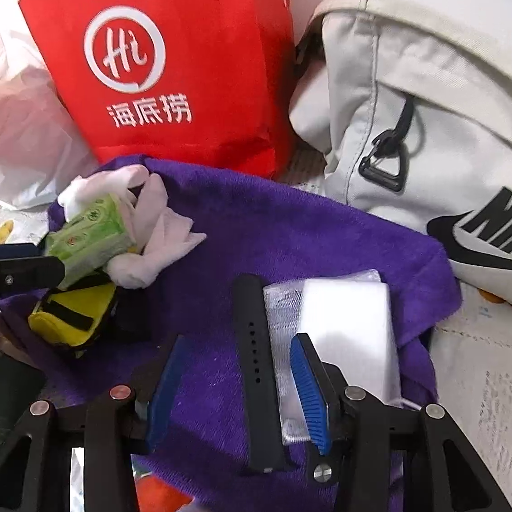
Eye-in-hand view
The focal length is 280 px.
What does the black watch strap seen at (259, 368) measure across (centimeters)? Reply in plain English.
The black watch strap seen at (259, 368) measures 2.1 cm across.
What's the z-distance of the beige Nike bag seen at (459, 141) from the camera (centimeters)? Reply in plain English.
In camera coordinates, the beige Nike bag seen at (459, 141) has a depth of 11.1 cm.
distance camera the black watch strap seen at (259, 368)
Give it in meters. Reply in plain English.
The distance between the lens and the black watch strap seen at (259, 368) is 0.167 m.
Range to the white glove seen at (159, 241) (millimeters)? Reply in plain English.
The distance between the lens and the white glove seen at (159, 241) is 209 mm.
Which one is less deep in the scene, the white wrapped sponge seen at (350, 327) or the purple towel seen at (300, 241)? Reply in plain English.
The nearer to the camera, of the white wrapped sponge seen at (350, 327) and the purple towel seen at (300, 241), is the white wrapped sponge.
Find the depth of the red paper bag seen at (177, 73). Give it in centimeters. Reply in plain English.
Measured from the camera, the red paper bag seen at (177, 73) is 17.6 cm away.
